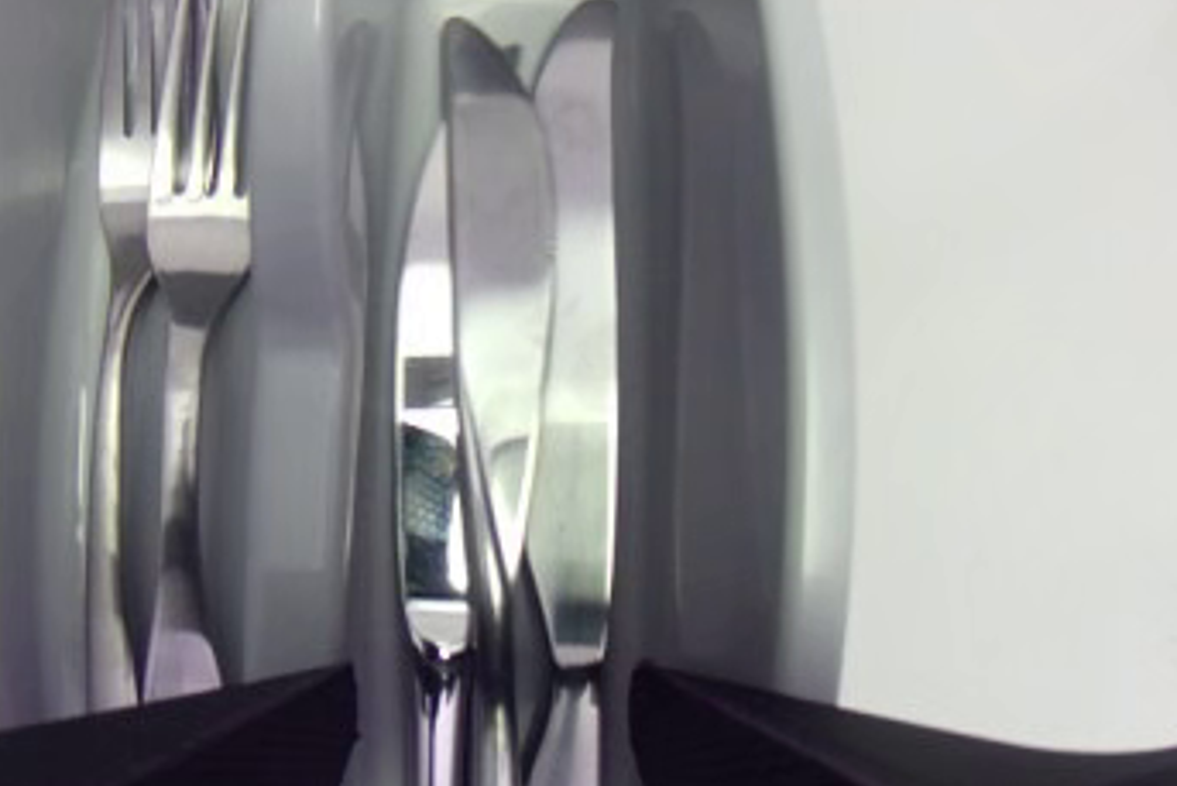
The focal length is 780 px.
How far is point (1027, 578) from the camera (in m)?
0.136
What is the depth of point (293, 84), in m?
0.092
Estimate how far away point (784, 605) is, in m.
0.084
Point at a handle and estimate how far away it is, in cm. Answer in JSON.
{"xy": [567, 770], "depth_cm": 12.5}
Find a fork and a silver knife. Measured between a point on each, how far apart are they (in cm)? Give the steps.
Fork: at (200, 193), depth ≈ 12.4 cm
Silver knife: at (574, 489), depth ≈ 12.7 cm
Difference in the image plane ≈ 8.3 cm
Depth difference = 12.7 − 12.4 = 0.3 cm
Straight-line distance = √(difference in the image plane² + depth difference²) = √(8.3² + 0.3²) = 8.3 cm
